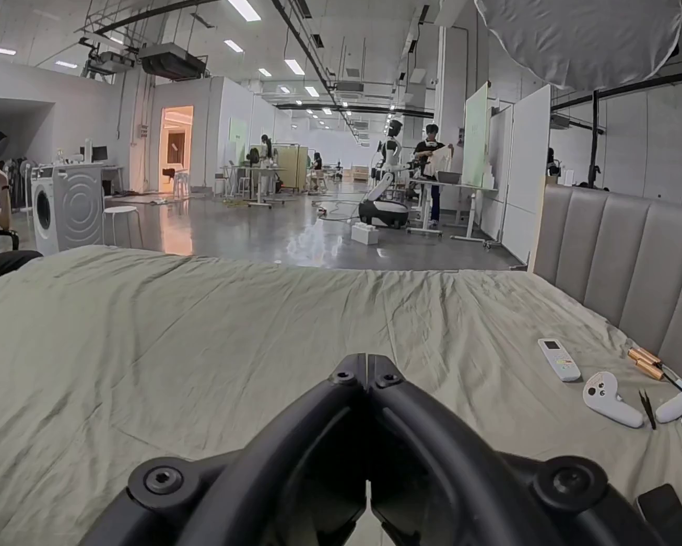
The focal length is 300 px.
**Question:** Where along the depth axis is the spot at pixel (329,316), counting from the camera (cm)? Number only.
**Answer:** 70.1

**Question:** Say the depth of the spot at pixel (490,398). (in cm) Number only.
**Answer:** 42.7

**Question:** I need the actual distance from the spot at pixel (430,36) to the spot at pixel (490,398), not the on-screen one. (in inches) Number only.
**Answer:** 287.8

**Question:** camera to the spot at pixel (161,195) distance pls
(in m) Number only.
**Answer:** 5.948

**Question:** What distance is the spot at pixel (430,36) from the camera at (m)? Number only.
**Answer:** 4.968

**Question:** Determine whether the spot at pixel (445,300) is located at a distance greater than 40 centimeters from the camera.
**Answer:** Yes

